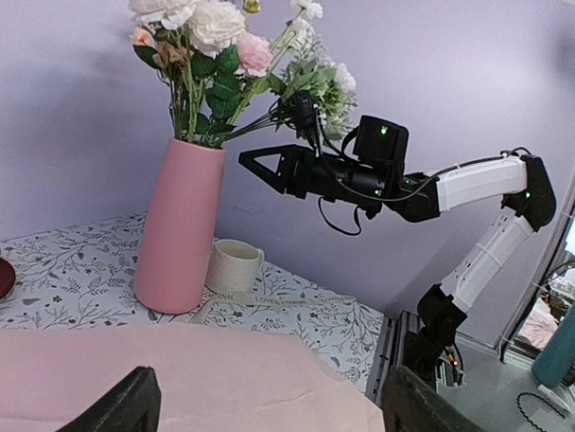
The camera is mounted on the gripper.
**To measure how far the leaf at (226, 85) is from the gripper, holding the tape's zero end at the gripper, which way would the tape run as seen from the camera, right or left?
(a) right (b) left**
b

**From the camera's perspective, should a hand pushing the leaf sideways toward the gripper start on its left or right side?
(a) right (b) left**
b

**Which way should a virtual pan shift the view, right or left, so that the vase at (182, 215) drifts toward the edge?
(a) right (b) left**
a

